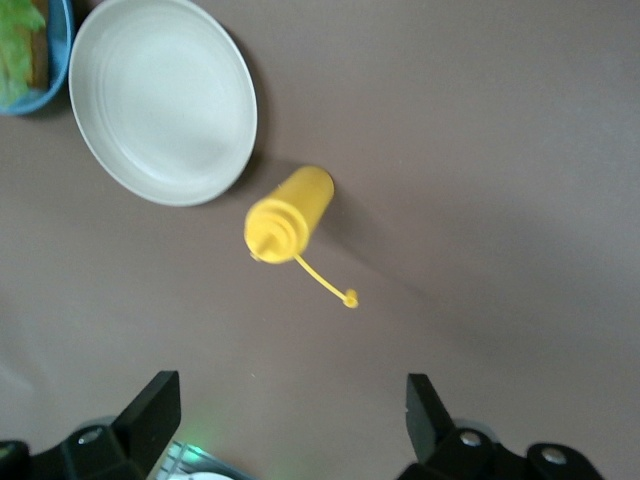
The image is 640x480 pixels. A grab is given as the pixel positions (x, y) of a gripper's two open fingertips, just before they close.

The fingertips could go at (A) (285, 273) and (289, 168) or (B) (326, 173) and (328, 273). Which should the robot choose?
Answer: A

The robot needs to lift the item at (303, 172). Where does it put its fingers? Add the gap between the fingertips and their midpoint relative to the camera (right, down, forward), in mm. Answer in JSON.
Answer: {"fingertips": [[245, 194], [319, 249]], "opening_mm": 71, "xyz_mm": [-30, -15, 300]}

